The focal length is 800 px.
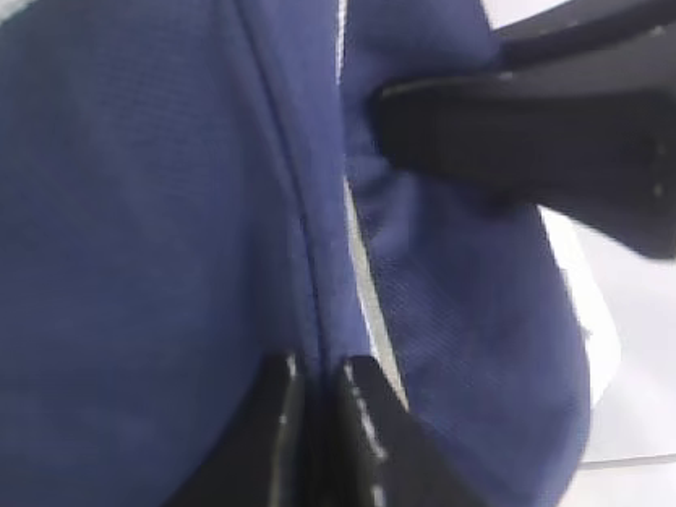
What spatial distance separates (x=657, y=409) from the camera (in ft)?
2.80

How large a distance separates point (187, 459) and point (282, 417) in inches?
1.35

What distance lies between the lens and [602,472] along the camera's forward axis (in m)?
0.92

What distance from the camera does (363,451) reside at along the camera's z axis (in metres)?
0.09

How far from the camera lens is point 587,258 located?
800 mm

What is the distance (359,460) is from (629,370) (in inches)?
32.14

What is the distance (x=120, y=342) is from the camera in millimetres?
120

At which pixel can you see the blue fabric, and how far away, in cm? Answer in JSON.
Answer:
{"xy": [78, 250], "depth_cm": 11.7}

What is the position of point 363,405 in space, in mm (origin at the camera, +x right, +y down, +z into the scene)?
(3, 19, 100)

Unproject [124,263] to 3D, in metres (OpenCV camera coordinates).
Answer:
(-0.031, 0.001, 0.116)

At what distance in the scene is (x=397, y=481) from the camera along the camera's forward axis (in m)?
0.08

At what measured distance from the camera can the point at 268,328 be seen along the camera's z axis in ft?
0.37

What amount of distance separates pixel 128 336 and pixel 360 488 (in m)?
0.05

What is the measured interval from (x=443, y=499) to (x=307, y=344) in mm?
33

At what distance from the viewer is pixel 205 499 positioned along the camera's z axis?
80 millimetres
